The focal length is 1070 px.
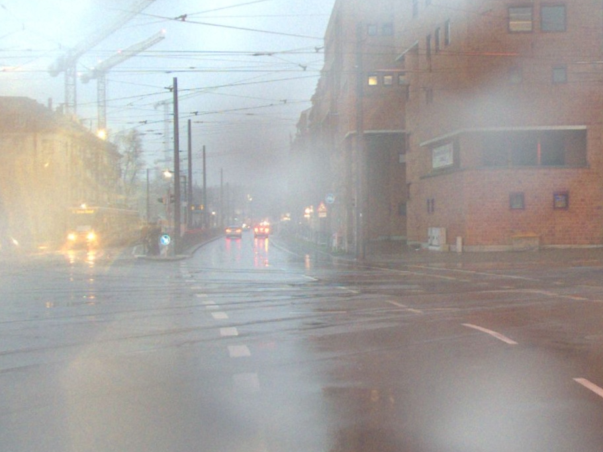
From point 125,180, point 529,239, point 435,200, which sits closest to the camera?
point 125,180

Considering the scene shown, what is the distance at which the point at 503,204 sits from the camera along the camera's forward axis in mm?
58030

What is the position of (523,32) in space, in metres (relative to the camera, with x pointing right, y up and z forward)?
(12.20, 10.15, 57.78)

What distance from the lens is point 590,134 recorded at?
57063mm

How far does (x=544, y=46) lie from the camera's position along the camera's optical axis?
5757 cm

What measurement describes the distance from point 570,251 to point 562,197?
3062mm

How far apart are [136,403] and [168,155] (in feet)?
136

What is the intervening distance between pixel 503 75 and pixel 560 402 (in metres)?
50.6

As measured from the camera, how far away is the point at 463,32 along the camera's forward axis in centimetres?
5844

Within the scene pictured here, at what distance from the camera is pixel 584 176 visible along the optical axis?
57149 mm

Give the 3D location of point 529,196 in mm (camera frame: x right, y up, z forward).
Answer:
(12467, 1515, 57763)

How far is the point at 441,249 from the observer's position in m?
63.4

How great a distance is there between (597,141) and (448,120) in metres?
9.49

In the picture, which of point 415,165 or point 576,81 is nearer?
point 576,81

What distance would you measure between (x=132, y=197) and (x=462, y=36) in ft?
67.7

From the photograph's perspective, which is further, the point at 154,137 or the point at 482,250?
the point at 482,250

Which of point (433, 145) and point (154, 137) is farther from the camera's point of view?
point (433, 145)

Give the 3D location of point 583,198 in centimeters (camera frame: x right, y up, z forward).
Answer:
(1539, 146, 5712)

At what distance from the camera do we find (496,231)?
58.1 metres

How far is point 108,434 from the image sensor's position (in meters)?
8.18

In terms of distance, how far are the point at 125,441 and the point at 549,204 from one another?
170 ft

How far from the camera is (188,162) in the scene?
50788mm

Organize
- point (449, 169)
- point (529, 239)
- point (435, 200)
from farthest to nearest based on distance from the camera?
point (449, 169), point (435, 200), point (529, 239)
